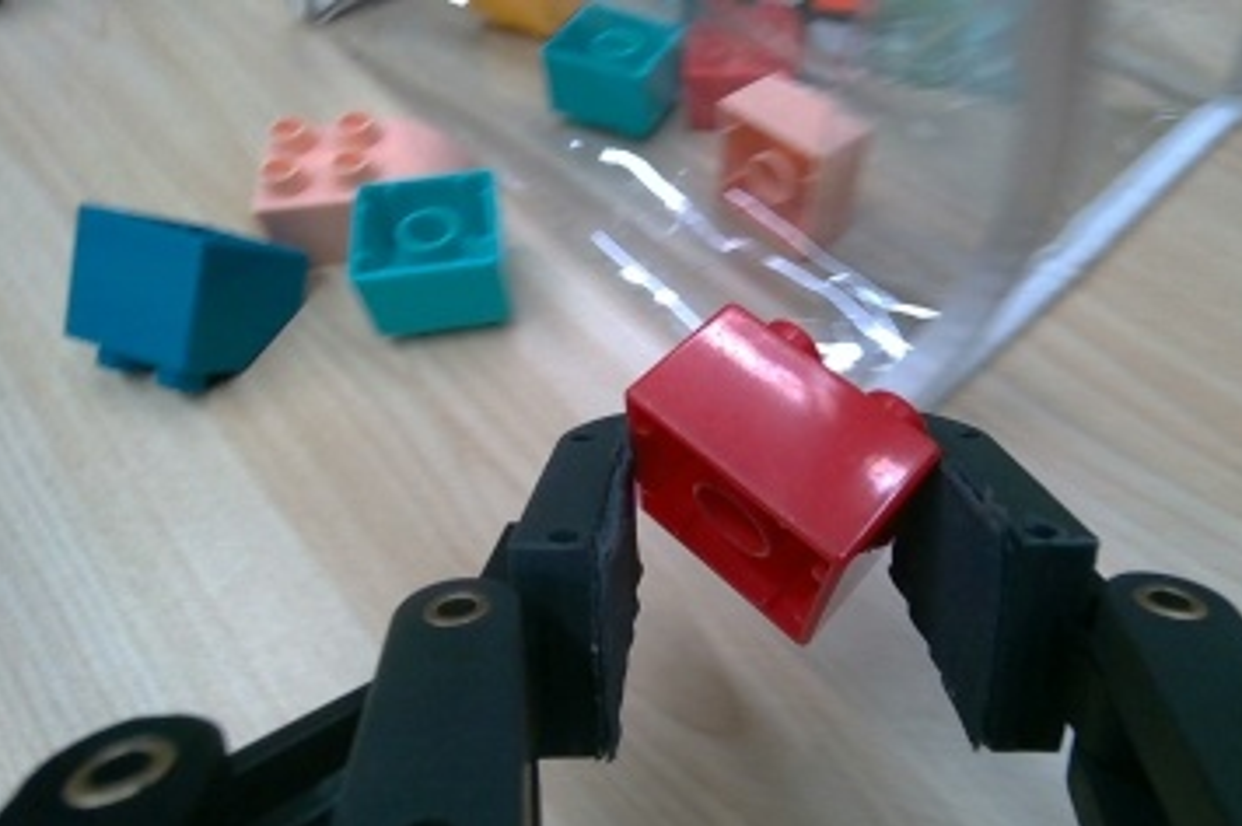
object width the red block at <785, 460> (inches):
1.3
depth at the red block at <785, 460> (inches):
3.4
the blue brick at <183, 288> camera depth (inches):
6.0
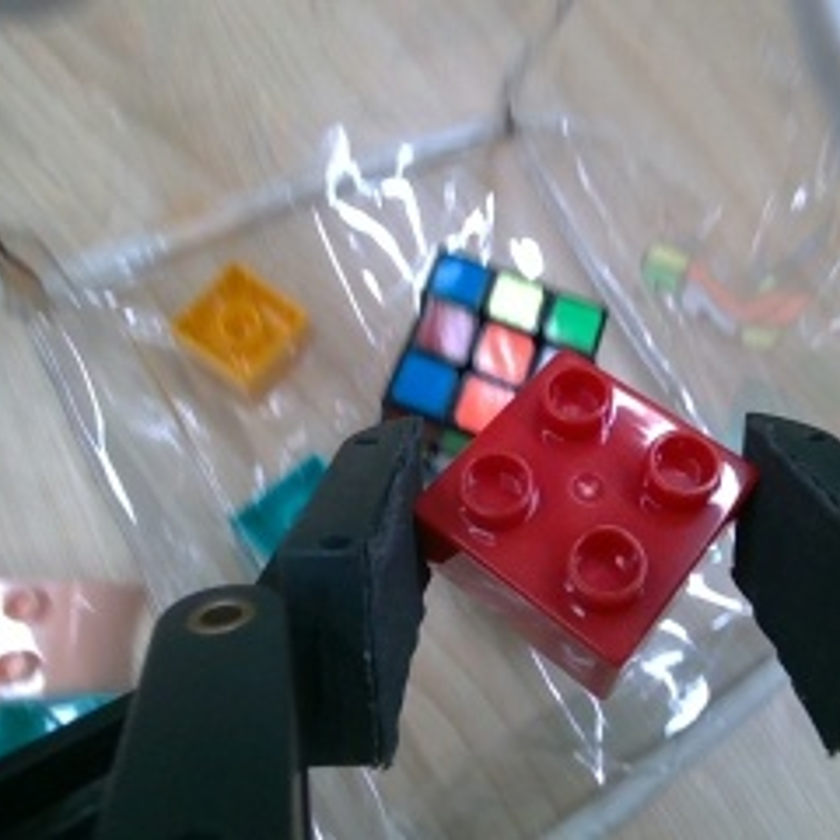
object width the orange toy brick at <239, 327> (inches):
1.3
depth at the orange toy brick at <239, 327> (inches):
9.7
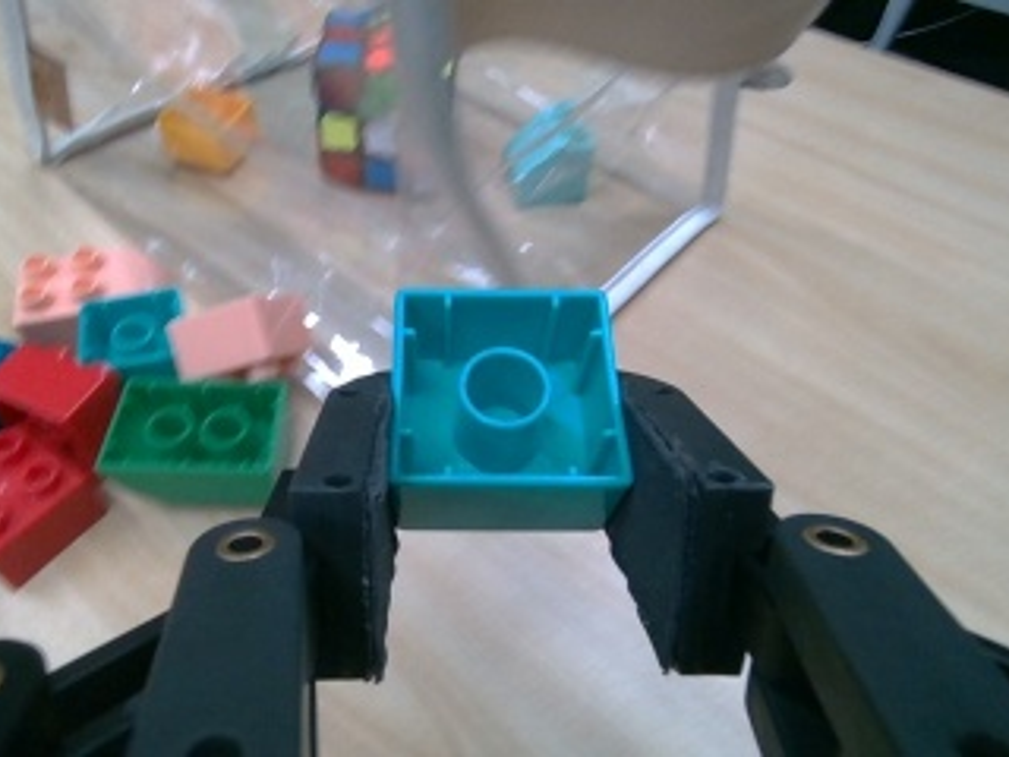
object width the green block at <197, 440> (inches):
1.4
depth at the teal block at <506, 436> (inches):
3.6
